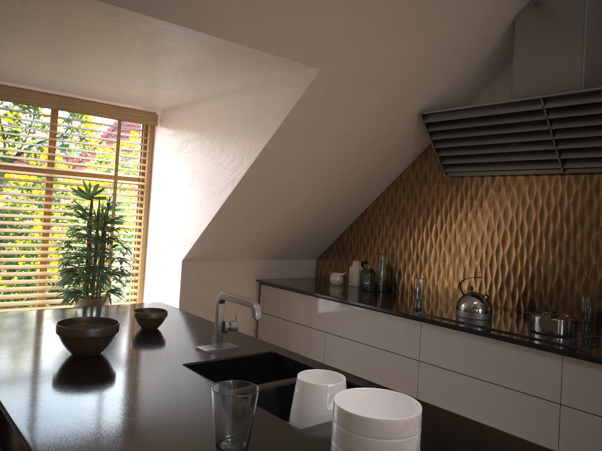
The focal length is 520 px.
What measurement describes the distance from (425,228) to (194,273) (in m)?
1.66

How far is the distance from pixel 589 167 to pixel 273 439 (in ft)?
7.61

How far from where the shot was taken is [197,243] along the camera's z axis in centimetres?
354

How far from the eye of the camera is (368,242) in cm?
400

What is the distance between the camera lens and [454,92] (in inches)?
127

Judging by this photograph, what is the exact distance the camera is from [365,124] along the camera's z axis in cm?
316

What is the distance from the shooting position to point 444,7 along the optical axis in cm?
262

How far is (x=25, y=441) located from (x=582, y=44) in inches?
110

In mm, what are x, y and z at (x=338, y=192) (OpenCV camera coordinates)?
(265, -74, 3691)

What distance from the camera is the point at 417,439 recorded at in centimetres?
102

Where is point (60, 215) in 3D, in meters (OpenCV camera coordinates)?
(-1.73, 0.09, 3.76)

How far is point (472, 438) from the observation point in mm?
1282

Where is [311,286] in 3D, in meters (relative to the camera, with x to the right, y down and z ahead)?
(0.08, 0.61, 3.81)

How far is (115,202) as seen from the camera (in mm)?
3878

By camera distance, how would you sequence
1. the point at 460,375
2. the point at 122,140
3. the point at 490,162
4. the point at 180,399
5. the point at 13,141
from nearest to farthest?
1. the point at 180,399
2. the point at 460,375
3. the point at 490,162
4. the point at 13,141
5. the point at 122,140

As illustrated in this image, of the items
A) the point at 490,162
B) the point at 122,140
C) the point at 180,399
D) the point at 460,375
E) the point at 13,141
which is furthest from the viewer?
the point at 122,140

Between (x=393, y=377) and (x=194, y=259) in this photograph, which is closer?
(x=393, y=377)

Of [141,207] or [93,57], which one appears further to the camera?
[141,207]

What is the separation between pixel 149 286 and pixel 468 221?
2.40 metres

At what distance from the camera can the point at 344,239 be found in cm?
420

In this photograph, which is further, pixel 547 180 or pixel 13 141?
pixel 13 141

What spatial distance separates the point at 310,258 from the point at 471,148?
1729 millimetres

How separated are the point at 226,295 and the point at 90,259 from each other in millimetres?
1665
